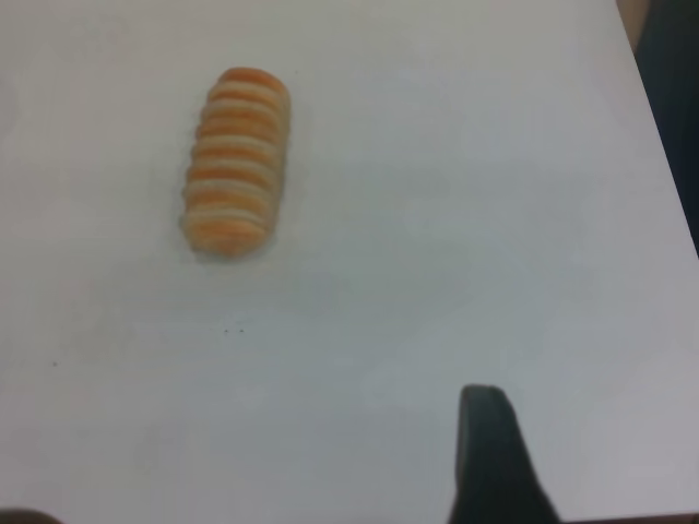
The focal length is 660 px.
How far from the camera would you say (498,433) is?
10.4 cm

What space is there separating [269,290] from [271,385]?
0.218 ft

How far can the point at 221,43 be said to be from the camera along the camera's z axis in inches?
21.53

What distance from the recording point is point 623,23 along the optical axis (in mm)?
578

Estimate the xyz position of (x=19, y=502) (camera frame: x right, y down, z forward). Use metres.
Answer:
(-0.189, 0.137, 0.389)

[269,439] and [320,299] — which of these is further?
[320,299]

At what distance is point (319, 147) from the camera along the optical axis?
50.7 cm

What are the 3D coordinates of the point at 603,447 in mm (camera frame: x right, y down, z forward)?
(162, 112, 419)

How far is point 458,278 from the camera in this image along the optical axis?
464 mm

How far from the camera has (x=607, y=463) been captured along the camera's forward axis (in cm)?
41.5

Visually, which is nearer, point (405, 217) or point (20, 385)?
point (20, 385)

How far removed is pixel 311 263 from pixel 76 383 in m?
0.169

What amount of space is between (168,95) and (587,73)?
338 mm

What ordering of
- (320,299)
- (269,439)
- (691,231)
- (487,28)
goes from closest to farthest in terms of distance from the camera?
(269,439) → (320,299) → (691,231) → (487,28)

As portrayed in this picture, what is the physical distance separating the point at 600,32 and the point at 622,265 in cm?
22.2

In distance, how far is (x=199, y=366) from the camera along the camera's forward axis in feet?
1.407

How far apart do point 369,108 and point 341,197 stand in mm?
85

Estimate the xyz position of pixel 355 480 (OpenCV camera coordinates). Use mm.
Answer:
(7, 129, 403)

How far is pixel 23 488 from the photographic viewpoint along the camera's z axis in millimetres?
393

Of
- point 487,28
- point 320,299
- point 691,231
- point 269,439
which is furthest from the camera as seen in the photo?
point 487,28

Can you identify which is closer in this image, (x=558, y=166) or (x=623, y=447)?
(x=623, y=447)

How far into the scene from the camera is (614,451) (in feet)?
1.372

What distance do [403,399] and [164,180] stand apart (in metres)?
0.234
